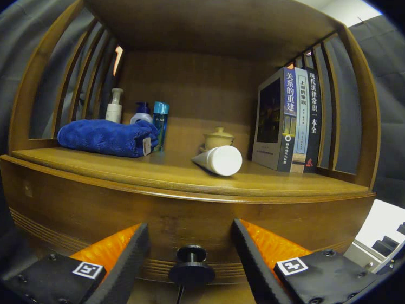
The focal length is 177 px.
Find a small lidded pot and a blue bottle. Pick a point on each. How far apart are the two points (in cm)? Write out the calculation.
Small lidded pot: at (217, 139), depth ~ 43.6 cm
Blue bottle: at (160, 121), depth ~ 47.4 cm
Offset across the image ~ 16.2 cm
Depth offset = 47.4 - 43.6 = 3.8 cm
Total distance = sqrt(offset across the image**2 + depth offset**2) = sqrt(16.2**2 + 3.8**2) = 16.6 cm
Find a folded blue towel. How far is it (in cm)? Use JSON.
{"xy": [108, 136], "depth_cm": 26.7}
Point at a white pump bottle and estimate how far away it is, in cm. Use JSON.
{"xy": [115, 106], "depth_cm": 47.2}
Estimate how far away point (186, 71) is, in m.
0.505
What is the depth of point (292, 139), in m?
0.301
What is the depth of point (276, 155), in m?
0.320
